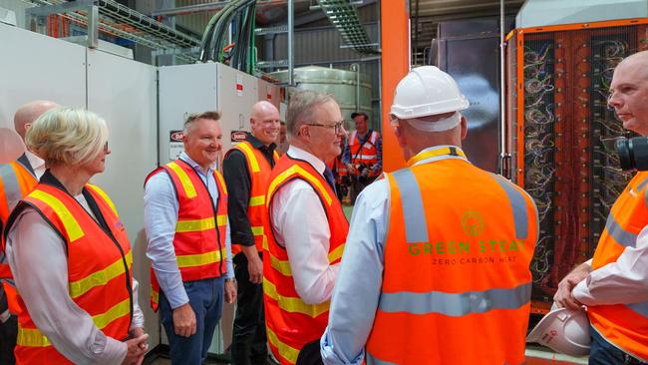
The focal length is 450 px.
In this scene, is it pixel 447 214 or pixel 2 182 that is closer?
pixel 447 214

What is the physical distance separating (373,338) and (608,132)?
98.2 inches

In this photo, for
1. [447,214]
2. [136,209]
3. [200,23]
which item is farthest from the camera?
[200,23]

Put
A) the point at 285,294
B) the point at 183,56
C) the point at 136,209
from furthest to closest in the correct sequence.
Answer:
1. the point at 183,56
2. the point at 136,209
3. the point at 285,294

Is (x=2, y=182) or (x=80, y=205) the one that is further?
(x=2, y=182)

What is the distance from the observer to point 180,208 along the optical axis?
233 centimetres

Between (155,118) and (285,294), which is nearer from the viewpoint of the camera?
(285,294)

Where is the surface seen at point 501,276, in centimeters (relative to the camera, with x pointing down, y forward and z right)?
(25, 118, 47)

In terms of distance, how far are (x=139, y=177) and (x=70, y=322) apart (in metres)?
1.92

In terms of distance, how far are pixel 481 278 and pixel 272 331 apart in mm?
970

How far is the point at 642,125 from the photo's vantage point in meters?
1.53

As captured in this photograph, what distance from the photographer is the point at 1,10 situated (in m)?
2.21

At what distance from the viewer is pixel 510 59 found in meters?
3.23

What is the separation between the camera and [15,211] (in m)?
1.39

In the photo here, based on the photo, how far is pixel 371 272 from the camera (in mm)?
1182

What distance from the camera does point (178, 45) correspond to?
452 cm

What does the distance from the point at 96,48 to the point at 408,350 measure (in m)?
2.62

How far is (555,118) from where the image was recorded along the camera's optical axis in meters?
3.01

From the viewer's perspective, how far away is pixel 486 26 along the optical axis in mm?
3672

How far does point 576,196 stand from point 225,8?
3.17 metres

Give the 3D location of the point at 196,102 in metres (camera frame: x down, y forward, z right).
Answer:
(-0.59, 3.28, -0.93)

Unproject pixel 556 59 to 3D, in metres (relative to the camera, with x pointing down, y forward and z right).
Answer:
(-0.82, 2.98, 1.55)

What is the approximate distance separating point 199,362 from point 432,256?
1.71m
